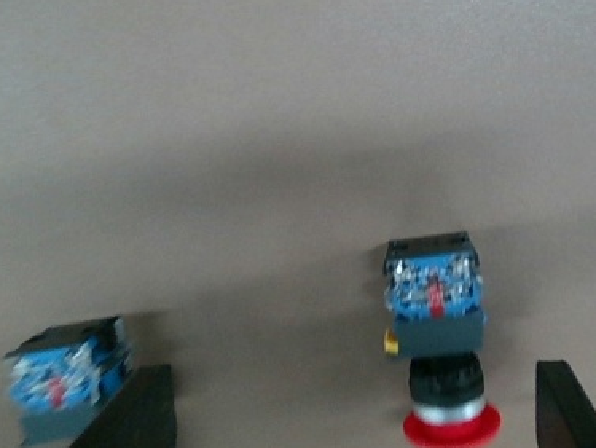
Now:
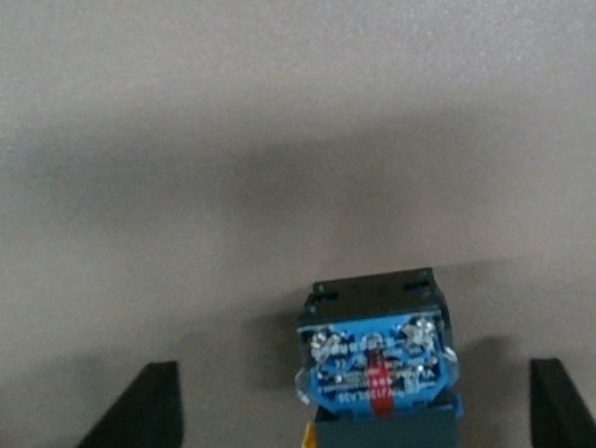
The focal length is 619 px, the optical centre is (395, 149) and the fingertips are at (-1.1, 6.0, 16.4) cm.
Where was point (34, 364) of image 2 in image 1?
[205, 292]
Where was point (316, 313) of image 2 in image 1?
[395, 255]
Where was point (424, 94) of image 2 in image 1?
[461, 117]
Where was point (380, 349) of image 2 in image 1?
[436, 276]
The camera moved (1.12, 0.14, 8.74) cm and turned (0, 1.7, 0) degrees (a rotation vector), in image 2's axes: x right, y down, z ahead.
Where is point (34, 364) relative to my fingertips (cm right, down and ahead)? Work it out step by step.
In image 1: (205, 292)
Lens distortion: small
Corrected for the turn = (205, 292) rotated by (0, -1.7, 0) degrees = (185, 293)
Parallax in x = 185 − 34 = 151 px
Pixels from centre = 185 − 395 = -210 px
Depth = (focal length × move right − pixels from centre × move ahead) ÷ parallax = (619 × 1.12 − (-210) × 8.74) ÷ 151 = (693.28 − (-1835.4)) ÷ 151 = 2528.68 ÷ 151 = 16.7 cm
Right of the camera = (x − centre x) × depth ÷ focal length = (34 − 395) × 16.7 ÷ 619 = -9.7 cm
Down from the camera = (y − centre y) × depth ÷ focal length = (364 − 149) × 16.7 ÷ 619 = 5.8 cm
Offset = (right, down, depth) − fingertips = (-9.7, 5.8, 16.7) − (-1.1, 6.0, 16.4) = (-8.6, -0.2, 0.3) cm
Would closing now pinch that exact spot? no
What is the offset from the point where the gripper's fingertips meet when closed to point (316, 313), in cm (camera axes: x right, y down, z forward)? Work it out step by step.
In image 1: (395, 255)
Lens distortion: small
Corrected for the turn = (395, 255) rotated by (0, -1.7, 0) degrees = (377, 255)
Parallax in x = 377 − 316 = 61 px
Pixels from centre = 377 − 395 = -18 px
Depth = (focal length × move right − pixels from centre × move ahead) ÷ parallax = (619 × 1.12 − (-18) × 8.74) ÷ 61 = (693.28 − (-157.32)) ÷ 61 = 850.6 ÷ 61 = 13.9 cm
Right of the camera = (x − centre x) × depth ÷ focal length = (316 − 395) × 13.9 ÷ 619 = -1.8 cm
Down from the camera = (y − centre y) × depth ÷ focal length = (313 − 149) × 13.9 ÷ 619 = 3.7 cm
Offset = (right, down, depth) − fingertips = (-1.8, 3.7, 13.9) − (-1.1, 6.0, 16.4) = (-0.7, -2.3, -2.5) cm
Would closing now pinch that exact spot? no
